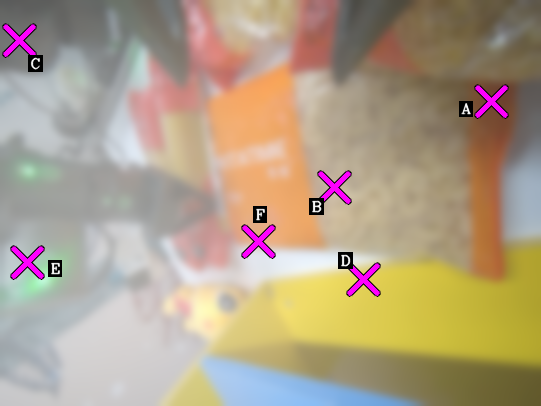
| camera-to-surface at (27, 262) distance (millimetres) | 152 |
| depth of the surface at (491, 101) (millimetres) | 138 |
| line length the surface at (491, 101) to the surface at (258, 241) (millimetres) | 229 |
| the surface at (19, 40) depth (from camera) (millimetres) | 225 |
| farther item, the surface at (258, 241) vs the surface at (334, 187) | surface at (258, 241) |
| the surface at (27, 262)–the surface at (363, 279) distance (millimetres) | 291 |
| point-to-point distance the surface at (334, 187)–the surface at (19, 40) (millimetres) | 342 |
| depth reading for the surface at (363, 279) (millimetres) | 252 |
